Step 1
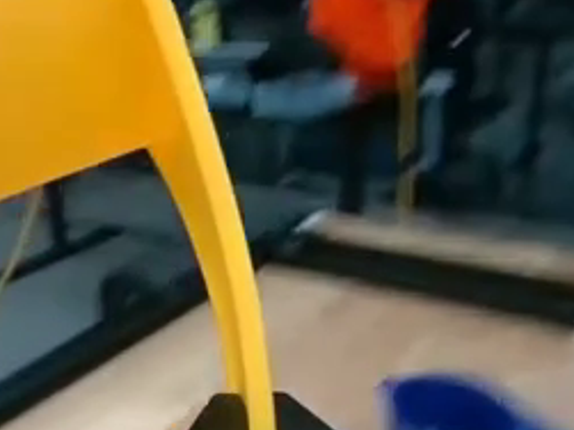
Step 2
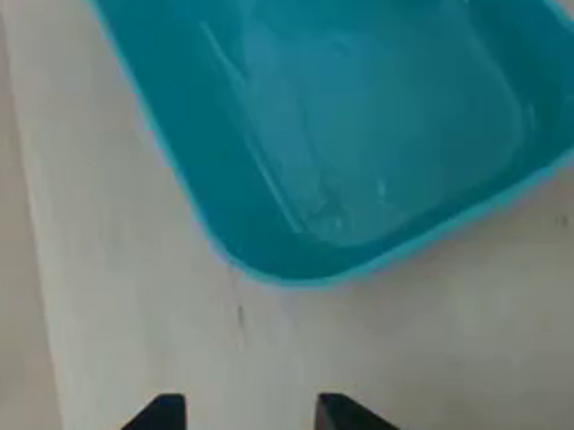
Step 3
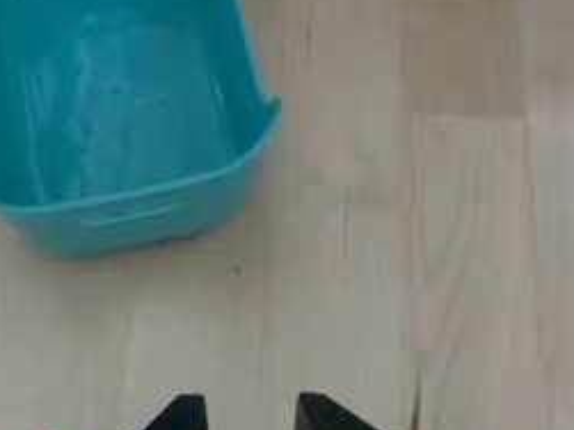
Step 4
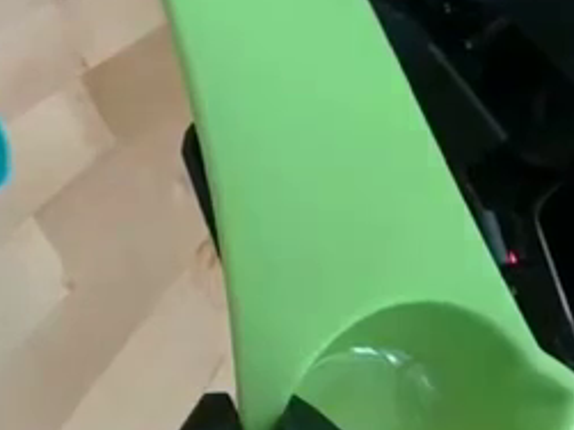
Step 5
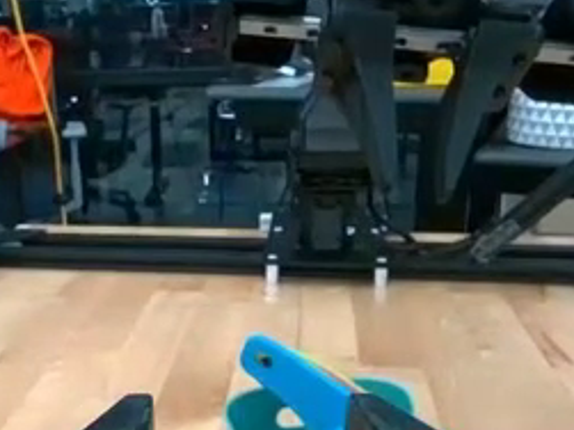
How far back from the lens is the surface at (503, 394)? 1.8 ft
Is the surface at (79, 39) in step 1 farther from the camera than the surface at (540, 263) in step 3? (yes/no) no
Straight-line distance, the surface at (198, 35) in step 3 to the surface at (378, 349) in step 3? 0.5 ft
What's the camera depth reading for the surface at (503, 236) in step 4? 0.6 ft
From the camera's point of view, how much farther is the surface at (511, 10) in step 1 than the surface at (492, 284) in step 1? 8.7 ft
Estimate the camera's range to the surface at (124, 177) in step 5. 12.2 ft
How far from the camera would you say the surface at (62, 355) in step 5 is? 1.9 ft
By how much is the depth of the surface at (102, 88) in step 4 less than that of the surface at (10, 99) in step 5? 7.5 ft
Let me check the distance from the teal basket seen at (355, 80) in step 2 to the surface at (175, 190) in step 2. 0.2 ft
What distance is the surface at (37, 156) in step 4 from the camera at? 1.3 ft
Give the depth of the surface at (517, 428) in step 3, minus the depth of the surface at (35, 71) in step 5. -8.4 ft
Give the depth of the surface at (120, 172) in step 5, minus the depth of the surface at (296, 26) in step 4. 11.7 ft
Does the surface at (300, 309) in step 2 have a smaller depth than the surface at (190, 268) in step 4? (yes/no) yes
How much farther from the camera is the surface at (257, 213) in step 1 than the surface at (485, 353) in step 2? 10.9 ft
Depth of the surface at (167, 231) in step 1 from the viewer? 11.9 ft
